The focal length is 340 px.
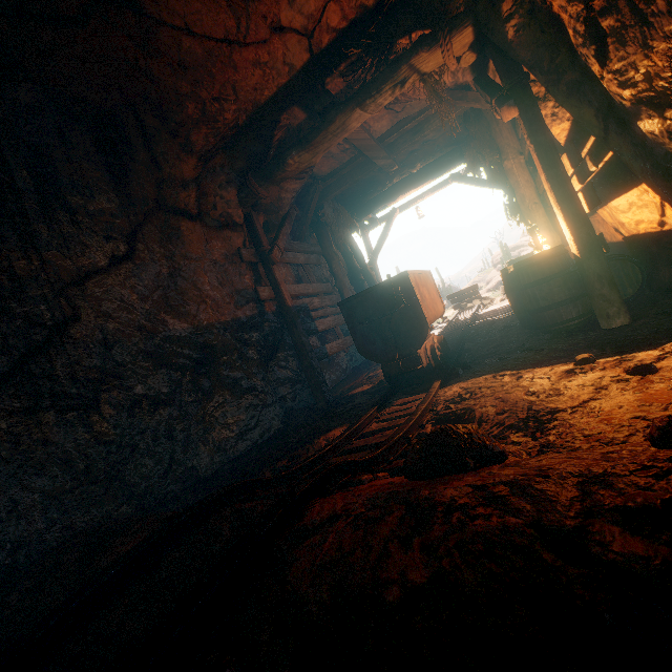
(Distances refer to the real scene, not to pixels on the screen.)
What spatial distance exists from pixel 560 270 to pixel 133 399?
5360mm

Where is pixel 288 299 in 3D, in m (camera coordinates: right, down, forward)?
(-0.84, -0.64, 5.91)

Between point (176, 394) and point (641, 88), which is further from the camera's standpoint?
point (176, 394)

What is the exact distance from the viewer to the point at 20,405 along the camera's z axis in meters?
2.89

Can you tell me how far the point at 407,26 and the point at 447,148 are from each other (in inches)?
182

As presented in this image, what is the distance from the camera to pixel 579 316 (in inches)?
164

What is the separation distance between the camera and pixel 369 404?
175 inches

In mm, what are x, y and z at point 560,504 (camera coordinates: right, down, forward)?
(569, 428, 853)

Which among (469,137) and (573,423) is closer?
(573,423)

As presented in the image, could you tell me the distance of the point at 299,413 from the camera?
6.09 m

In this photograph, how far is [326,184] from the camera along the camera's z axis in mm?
7309

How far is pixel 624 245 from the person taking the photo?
5344 mm

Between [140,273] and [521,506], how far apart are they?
15.9 ft

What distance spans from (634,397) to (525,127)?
11.0ft

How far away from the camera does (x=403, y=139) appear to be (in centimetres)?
671

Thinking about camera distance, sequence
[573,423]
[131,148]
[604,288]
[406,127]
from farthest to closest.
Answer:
1. [406,127]
2. [131,148]
3. [604,288]
4. [573,423]

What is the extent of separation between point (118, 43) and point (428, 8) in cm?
341

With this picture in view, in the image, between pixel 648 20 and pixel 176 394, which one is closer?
pixel 648 20

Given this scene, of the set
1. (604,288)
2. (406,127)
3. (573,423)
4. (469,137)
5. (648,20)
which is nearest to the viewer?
(573,423)

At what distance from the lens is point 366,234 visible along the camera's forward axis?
12367 mm

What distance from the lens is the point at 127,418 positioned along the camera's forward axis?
12.3ft

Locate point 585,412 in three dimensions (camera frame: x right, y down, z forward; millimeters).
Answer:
(1581, 483, 2131)

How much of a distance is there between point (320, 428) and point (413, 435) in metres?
1.57
